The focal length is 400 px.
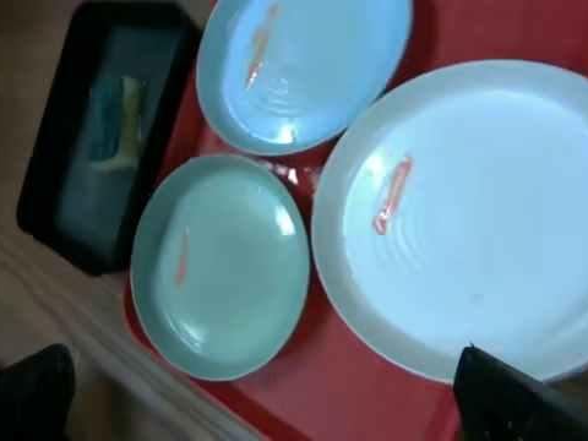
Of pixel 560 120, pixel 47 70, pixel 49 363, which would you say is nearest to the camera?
pixel 49 363

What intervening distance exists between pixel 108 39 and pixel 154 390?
1.288ft

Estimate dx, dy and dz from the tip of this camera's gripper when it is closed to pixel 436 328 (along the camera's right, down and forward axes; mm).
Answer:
(97, 34, 165)

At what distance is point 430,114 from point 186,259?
0.770 ft

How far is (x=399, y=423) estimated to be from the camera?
26.6cm

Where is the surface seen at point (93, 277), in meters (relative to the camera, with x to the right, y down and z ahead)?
(-0.219, 0.062, 0.419)

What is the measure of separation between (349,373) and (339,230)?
3.97 inches

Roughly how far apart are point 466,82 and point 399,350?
17.4cm

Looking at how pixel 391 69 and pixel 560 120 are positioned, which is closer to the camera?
pixel 560 120

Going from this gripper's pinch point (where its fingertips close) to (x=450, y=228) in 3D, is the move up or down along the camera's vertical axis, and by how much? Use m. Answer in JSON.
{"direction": "up", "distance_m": 0.029}

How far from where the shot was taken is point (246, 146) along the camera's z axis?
329 mm

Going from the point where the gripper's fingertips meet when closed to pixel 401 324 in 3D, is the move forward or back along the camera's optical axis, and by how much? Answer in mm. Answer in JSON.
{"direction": "forward", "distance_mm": 174}

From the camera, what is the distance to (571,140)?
0.232 meters

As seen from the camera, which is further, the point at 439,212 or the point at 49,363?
the point at 439,212

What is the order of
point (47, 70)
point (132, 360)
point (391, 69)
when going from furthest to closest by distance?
1. point (47, 70)
2. point (132, 360)
3. point (391, 69)

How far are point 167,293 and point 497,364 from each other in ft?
1.074

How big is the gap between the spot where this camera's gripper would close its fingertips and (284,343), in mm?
205

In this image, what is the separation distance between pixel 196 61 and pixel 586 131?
295mm

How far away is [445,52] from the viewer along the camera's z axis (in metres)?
0.280

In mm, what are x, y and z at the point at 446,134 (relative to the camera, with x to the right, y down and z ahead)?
(99, -56, 267)

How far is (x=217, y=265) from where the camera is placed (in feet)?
1.130

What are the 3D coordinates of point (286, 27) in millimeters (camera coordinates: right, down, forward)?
(-7, -165, 339)

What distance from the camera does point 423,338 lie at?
26.3 centimetres

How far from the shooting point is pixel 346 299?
27.9cm

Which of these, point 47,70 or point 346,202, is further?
point 47,70

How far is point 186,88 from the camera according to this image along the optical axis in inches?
14.38

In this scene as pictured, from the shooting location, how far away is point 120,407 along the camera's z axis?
0.383m
